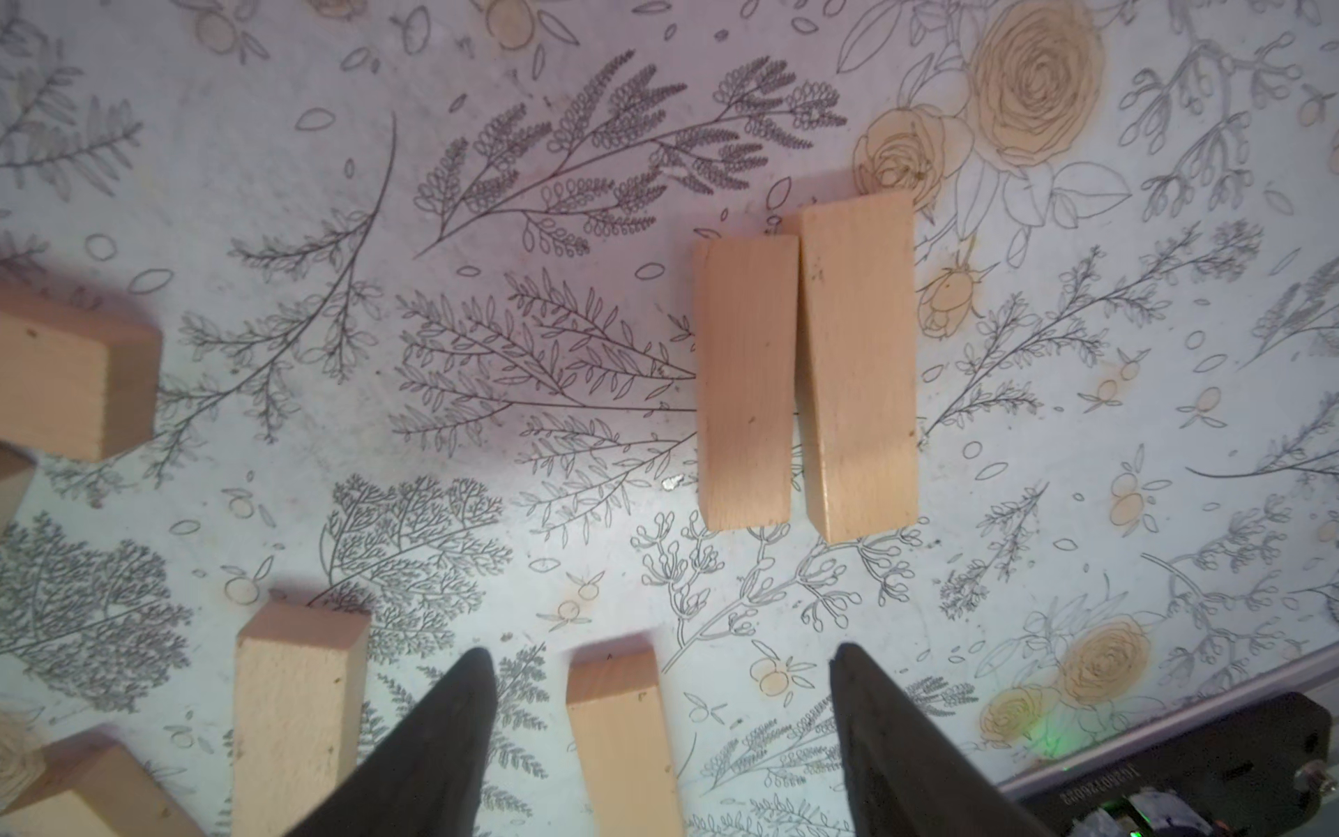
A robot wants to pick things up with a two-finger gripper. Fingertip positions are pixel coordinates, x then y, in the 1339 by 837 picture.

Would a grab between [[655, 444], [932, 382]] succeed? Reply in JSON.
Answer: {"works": true}

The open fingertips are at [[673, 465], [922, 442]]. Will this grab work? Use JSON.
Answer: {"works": true}

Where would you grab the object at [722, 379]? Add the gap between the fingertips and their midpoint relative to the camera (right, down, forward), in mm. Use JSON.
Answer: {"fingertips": [[656, 405], [933, 361]], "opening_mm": 85, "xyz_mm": [41, -8, 140]}

